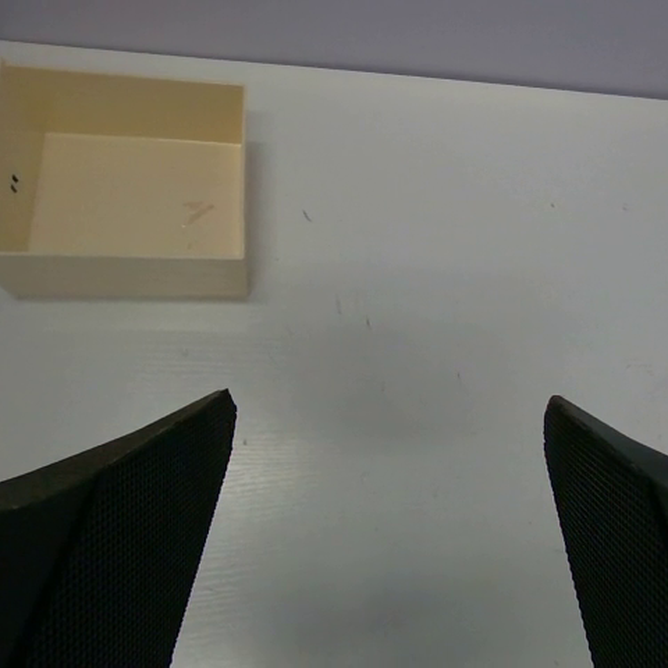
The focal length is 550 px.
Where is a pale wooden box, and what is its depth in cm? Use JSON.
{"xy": [105, 183], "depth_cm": 43.5}
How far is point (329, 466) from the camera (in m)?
0.406
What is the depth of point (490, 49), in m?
0.523
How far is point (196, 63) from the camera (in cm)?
49.1
